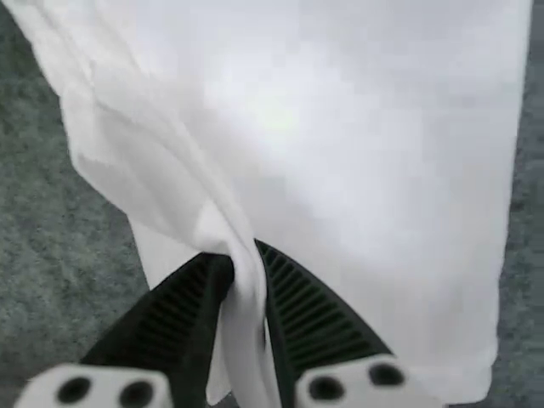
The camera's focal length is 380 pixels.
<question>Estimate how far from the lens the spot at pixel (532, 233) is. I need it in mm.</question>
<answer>139 mm</answer>
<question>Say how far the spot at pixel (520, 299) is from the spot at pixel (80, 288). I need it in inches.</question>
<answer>7.5 in</answer>
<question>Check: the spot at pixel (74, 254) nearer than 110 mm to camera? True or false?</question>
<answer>False</answer>
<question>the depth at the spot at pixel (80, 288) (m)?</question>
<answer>0.183 m</answer>
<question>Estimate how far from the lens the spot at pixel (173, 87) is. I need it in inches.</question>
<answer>5.0 in</answer>
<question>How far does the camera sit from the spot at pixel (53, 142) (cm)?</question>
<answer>14.7 cm</answer>
